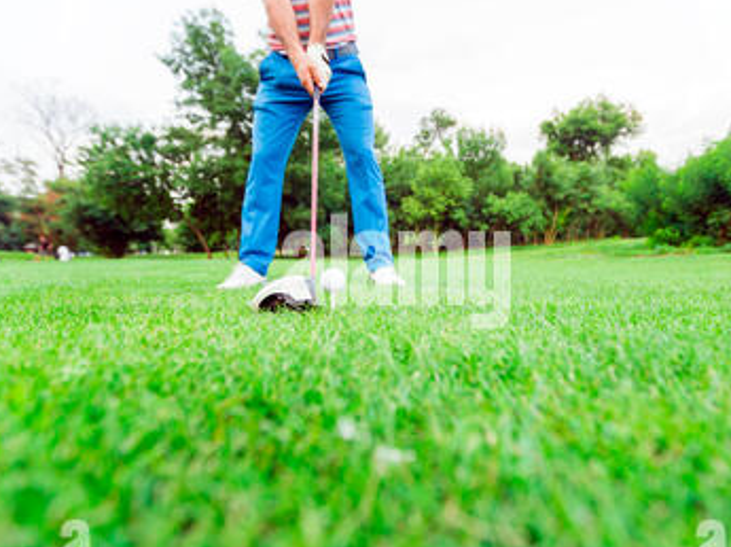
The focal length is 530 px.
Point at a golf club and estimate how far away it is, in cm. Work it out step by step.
Pixel: (299, 285)
Edge pixels: (289, 310), (318, 87)
Size in pixels = sqrt((318 - 289)^2 + (310 - 87)^2) = 225 px
Physical size: about 82.1 cm
Distance = focal length * physical size / size in pixels = 530 * 82.1 / 225 = 193.4 cm
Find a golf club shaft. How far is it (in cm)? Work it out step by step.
Pixel: (314, 187)
Edge pixels: (314, 283), (316, 90)
Size in pixels = sqrt((316 - 314)^2 + (283 - 90)^2) = 193 px
Physical size: about 86.2 cm
Distance = focal length * physical size / size in pixels = 530 * 86.2 / 193 = 236.7 cm
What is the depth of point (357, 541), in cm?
81.3
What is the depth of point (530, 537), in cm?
82.3
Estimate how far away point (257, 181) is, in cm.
284.5
